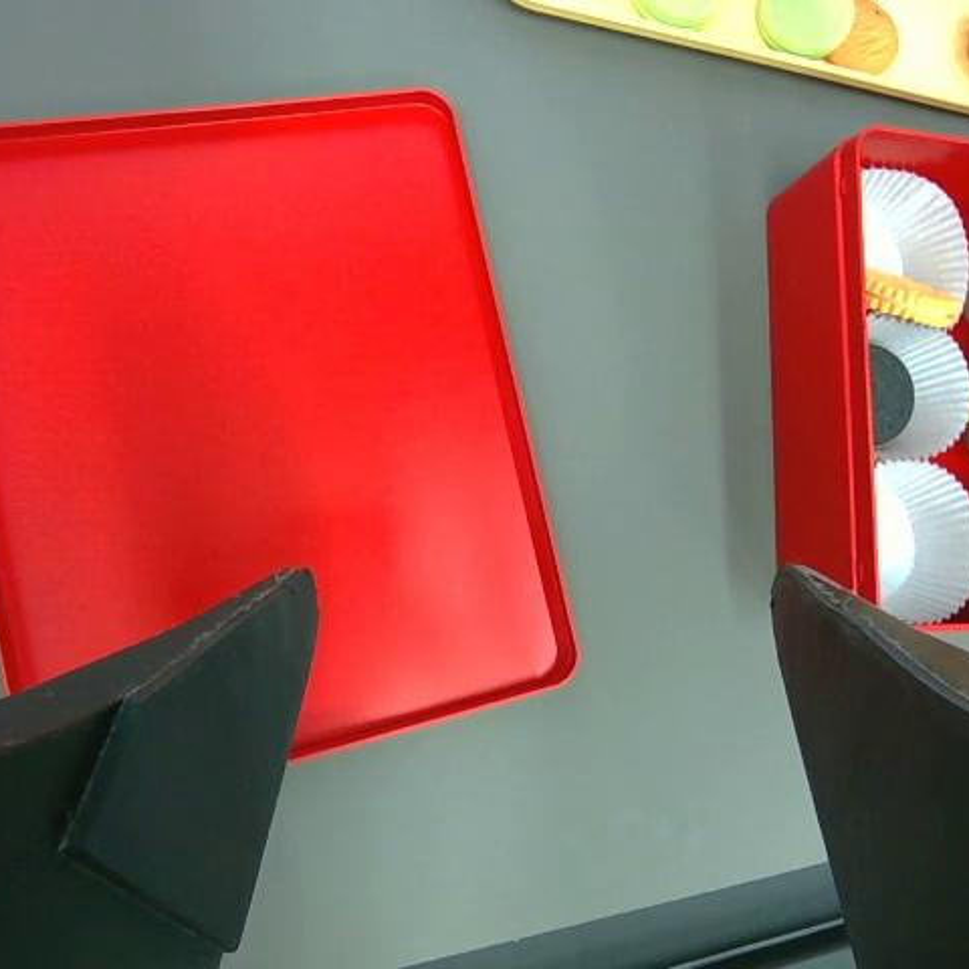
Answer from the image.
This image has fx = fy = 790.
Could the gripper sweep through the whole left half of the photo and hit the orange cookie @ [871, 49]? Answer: no
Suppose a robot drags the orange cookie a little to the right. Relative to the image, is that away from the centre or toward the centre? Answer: away from the centre
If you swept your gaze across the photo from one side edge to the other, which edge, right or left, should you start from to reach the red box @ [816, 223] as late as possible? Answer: left
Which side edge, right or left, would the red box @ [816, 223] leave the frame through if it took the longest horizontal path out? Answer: left
